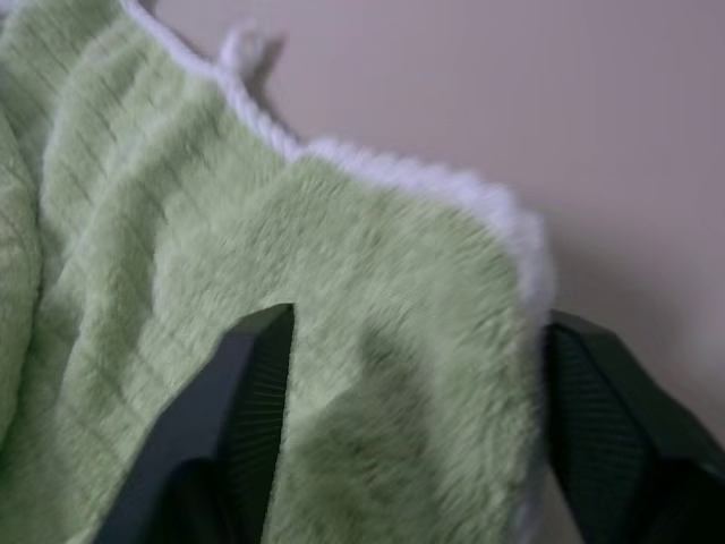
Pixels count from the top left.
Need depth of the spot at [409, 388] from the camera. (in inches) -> 3.7
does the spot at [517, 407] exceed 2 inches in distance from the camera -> Yes
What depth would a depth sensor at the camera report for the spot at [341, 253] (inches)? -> 4.9
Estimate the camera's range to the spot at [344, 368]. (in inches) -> 4.3
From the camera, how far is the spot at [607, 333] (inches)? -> 3.0
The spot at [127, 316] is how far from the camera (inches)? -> 5.8
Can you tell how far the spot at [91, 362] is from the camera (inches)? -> 5.5
